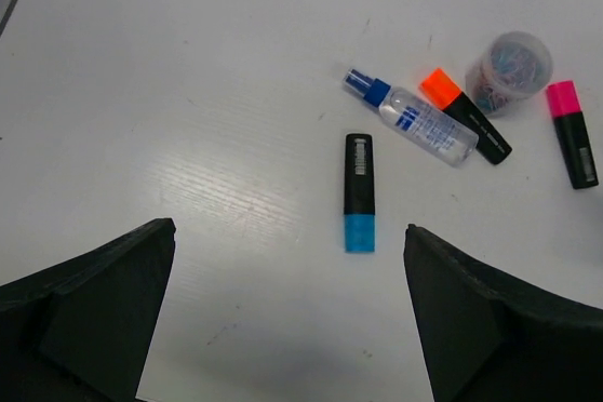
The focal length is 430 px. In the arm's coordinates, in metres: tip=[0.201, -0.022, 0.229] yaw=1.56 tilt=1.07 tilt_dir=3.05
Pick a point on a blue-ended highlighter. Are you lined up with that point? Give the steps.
Blue-ended highlighter: pixel (360, 200)
Where the gripper would land if it went straight down: (260, 250)
Error right in the picture ≈ 0.083 m
Error up in the picture ≈ 0.042 m
Picture right, in the arm's axes = (cos(yaw), sin(yaw)) = (cos(1.56), sin(1.56)) = (0.011, 1.000)
Picture up, in the arm's axes = (-sin(yaw), cos(yaw)) = (-1.000, 0.011)
Move = error right * picture right + error up * picture up = 0.083 * (0.011, 1.000) + 0.042 * (-1.000, 0.011) = (-0.041, 0.083) m
New position = tip + move = (0.201, -0.022) + (-0.041, 0.083) = (0.160, 0.061) m
Distance to move = sqrt((-0.041)^2 + 0.083^2) = 0.093 m
Lined up (within 0.02 m)? 0.093 >= 0.02, so no
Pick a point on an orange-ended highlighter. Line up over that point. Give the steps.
Orange-ended highlighter: pixel (439, 86)
Where the gripper would land if it went straight down: (260, 250)
Error right in the picture ≈ 0.158 m
Error up in the picture ≈ 0.148 m
Picture right, in the arm's axes = (cos(yaw), sin(yaw)) = (cos(1.56), sin(1.56)) = (0.011, 1.000)
Picture up, in the arm's axes = (-sin(yaw), cos(yaw)) = (-1.000, 0.011)
Move = error right * picture right + error up * picture up = 0.158 * (0.011, 1.000) + 0.148 * (-1.000, 0.011) = (-0.146, 0.160) m
New position = tip + move = (0.201, -0.022) + (-0.146, 0.160) = (0.055, 0.138) m
Distance to move = sqrt((-0.146)^2 + 0.160^2) = 0.217 m
Lined up already (within 0.02 m)? 0.217 >= 0.02, so no
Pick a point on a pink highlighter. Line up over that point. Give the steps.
Pink highlighter: pixel (564, 103)
Where the gripper would land if it went straight down: (260, 250)
Error right in the picture ≈ 0.284 m
Error up in the picture ≈ 0.139 m
Picture right, in the arm's axes = (cos(yaw), sin(yaw)) = (cos(1.56), sin(1.56)) = (0.011, 1.000)
Picture up, in the arm's axes = (-sin(yaw), cos(yaw)) = (-1.000, 0.011)
Move = error right * picture right + error up * picture up = 0.284 * (0.011, 1.000) + 0.139 * (-1.000, 0.011) = (-0.136, 0.286) m
New position = tip + move = (0.201, -0.022) + (-0.136, 0.286) = (0.065, 0.264) m
Distance to move = sqrt((-0.136)^2 + 0.286^2) = 0.317 m
Lined up already (within 0.02 m)? 0.317 >= 0.02, so no
